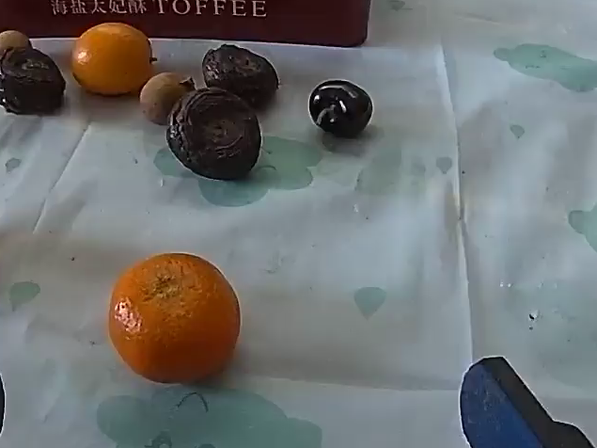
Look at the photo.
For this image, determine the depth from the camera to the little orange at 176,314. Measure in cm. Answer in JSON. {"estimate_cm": 16.7}
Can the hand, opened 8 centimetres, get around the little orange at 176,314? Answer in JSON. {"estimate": true}
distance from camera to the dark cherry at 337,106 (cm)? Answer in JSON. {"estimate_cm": 24.4}
